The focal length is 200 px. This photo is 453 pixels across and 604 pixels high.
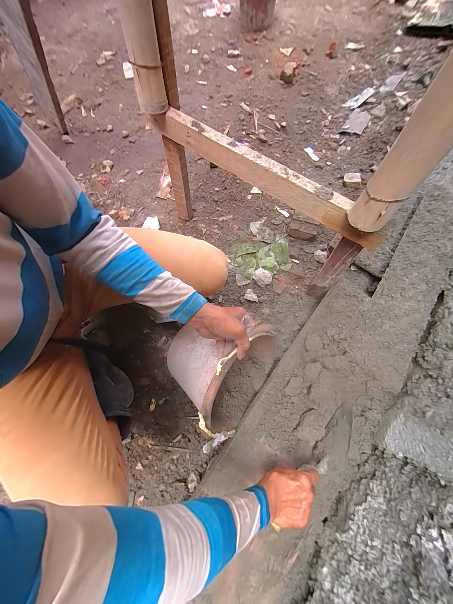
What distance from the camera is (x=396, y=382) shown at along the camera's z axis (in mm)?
535

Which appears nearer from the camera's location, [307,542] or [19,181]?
[19,181]

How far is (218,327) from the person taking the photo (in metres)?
0.35

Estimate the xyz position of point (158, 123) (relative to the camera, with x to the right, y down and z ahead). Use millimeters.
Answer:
(-167, -440, 502)

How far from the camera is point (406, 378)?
565 mm

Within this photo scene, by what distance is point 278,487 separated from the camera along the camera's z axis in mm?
404

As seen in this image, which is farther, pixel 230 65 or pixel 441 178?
pixel 230 65

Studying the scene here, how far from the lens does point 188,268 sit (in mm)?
411

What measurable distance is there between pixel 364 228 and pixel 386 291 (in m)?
0.32

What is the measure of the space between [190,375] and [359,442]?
48.5 cm

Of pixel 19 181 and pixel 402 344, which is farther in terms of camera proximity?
pixel 402 344

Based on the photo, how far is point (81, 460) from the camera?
332mm

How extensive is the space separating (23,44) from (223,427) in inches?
45.36

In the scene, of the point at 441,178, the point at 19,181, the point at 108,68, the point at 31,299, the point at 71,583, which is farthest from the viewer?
the point at 108,68

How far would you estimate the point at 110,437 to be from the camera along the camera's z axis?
1.291ft

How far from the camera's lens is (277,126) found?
97.8 centimetres

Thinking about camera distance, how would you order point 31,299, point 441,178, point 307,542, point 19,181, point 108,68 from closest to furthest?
point 19,181
point 31,299
point 307,542
point 441,178
point 108,68

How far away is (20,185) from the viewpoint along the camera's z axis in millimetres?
222

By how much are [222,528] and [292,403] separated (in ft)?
0.92

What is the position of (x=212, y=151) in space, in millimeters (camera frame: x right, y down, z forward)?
(-32, -344, 463)

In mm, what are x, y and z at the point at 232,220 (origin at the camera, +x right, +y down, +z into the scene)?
(23, -320, 803)

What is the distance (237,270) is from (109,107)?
1.13m

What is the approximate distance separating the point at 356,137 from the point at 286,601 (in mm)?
1610
